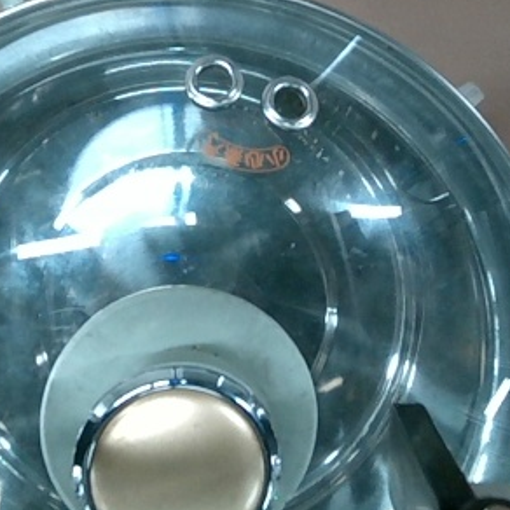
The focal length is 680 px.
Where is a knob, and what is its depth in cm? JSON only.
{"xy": [179, 472], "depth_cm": 13.7}
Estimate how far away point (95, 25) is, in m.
0.175
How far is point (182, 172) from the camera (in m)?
0.184
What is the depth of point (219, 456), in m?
0.138
